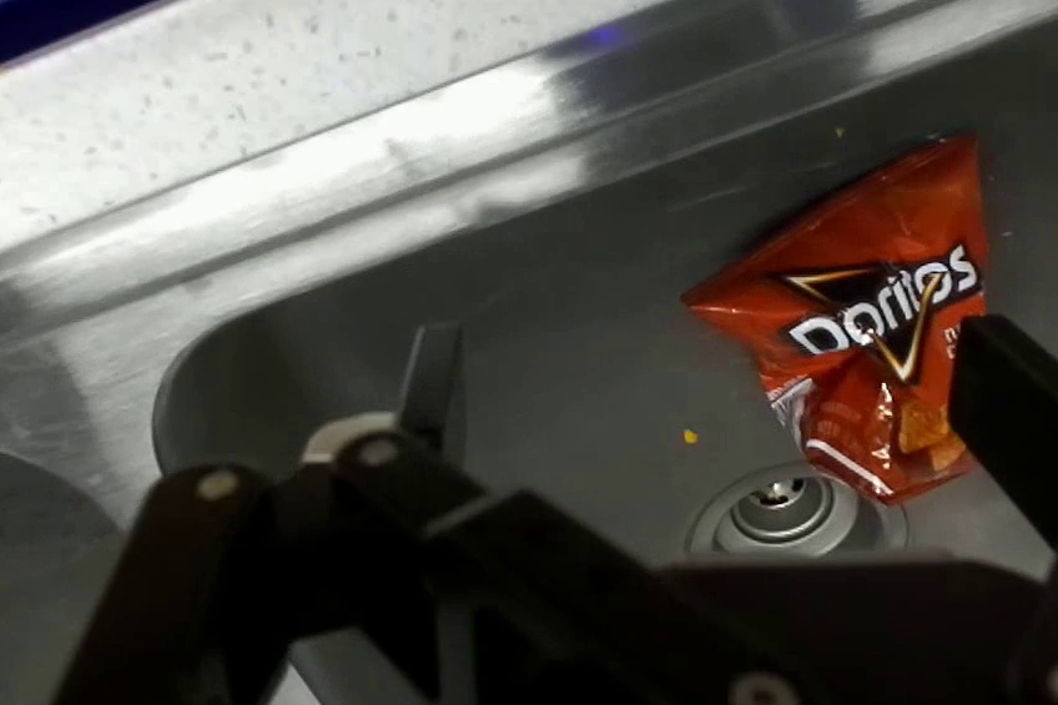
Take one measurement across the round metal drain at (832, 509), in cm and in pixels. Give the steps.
Real size ~ 10.3 cm
Opposite edges: (708, 505), (902, 512)
Size in the image = sqrt((902 - 708)**2 + (512 - 505)**2) = 194 px
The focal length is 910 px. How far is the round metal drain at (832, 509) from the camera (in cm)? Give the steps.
Distance = focal length * real size / size in the image = 910 * 10.3 / 194 = 48.3 cm
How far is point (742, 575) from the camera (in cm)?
9.2
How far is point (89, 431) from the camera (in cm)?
26.5
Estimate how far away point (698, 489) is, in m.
0.45
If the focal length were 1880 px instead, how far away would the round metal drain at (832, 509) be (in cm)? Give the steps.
Distance = focal length * real size / size in the image = 1880 * 10.3 / 194 = 99.8 cm
